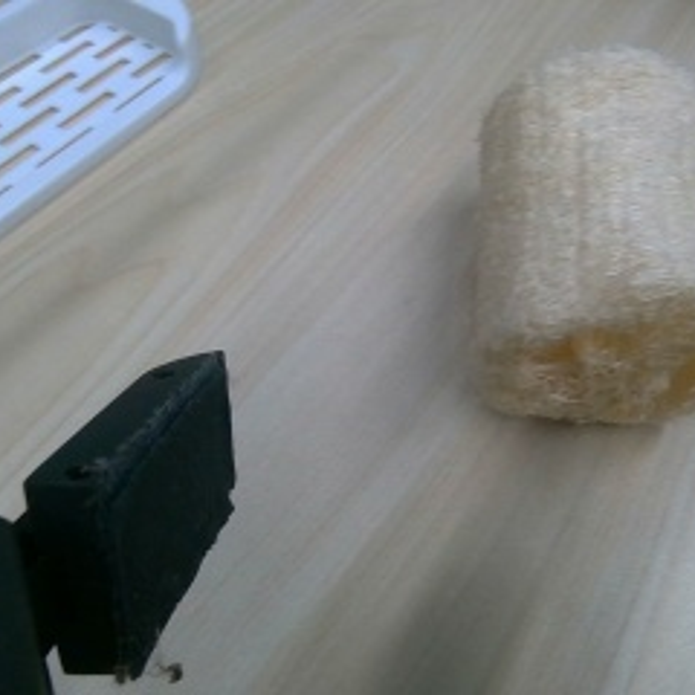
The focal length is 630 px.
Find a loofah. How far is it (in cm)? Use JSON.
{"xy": [609, 241], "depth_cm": 11.7}
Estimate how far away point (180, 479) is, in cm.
7.9
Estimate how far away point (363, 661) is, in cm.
13.2
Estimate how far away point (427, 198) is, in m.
0.20
